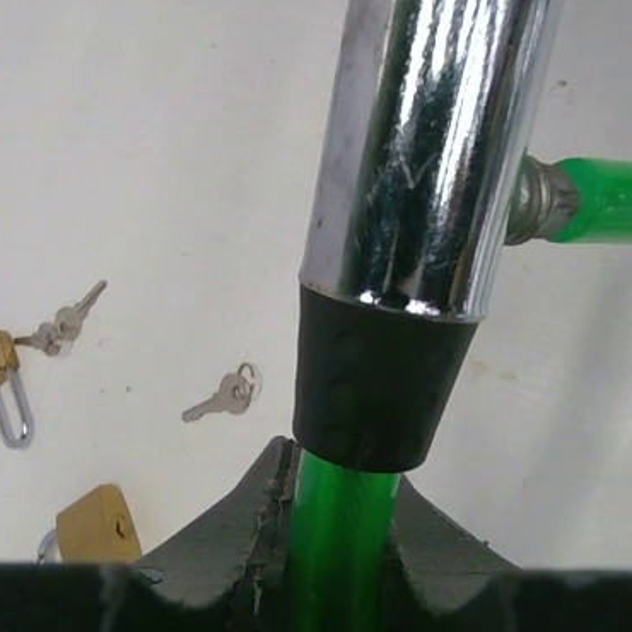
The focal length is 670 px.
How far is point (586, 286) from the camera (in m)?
0.246
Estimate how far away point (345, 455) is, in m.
0.073
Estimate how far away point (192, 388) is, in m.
0.337
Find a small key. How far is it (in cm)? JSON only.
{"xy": [231, 398], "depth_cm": 32.3}
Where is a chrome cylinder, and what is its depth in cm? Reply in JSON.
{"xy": [451, 33], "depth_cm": 5.5}
